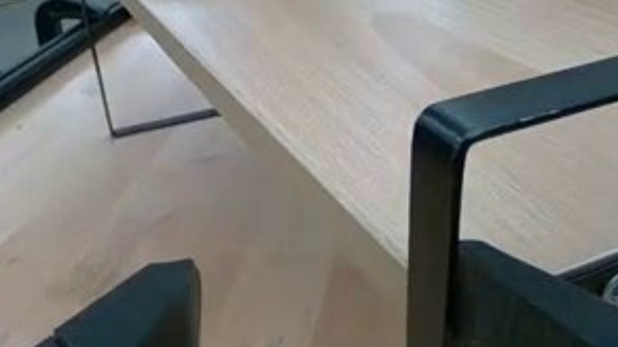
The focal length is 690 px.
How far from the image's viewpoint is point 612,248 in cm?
13.9

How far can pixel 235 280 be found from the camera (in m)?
0.360

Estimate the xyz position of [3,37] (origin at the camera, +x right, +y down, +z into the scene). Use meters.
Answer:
(-1.497, -0.668, 3.224)

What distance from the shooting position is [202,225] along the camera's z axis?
0.405m

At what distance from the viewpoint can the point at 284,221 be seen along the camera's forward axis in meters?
0.406

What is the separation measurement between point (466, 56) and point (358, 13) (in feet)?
0.184

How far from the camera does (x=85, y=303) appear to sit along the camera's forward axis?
0.348 meters

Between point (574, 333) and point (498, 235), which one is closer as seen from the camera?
point (574, 333)

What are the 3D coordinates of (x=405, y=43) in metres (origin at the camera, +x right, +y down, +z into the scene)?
(0.032, -0.045, 0.236)

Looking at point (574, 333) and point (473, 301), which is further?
point (473, 301)

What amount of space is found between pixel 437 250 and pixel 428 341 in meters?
0.020

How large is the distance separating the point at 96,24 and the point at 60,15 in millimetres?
51

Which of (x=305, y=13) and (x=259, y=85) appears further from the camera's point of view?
(x=305, y=13)

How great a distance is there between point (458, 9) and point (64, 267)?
0.816ft

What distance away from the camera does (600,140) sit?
0.177 metres

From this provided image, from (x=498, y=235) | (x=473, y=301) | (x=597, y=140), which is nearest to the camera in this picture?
(x=473, y=301)

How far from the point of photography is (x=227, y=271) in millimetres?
367

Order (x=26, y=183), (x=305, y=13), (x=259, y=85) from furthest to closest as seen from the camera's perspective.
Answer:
(x=26, y=183) → (x=305, y=13) → (x=259, y=85)

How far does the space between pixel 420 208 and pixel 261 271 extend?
0.846 ft

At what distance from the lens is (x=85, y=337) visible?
73 mm

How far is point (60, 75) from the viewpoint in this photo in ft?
2.041

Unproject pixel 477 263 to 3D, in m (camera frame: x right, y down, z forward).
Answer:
(0.024, 0.013, 0.100)

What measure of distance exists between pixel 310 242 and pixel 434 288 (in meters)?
0.270
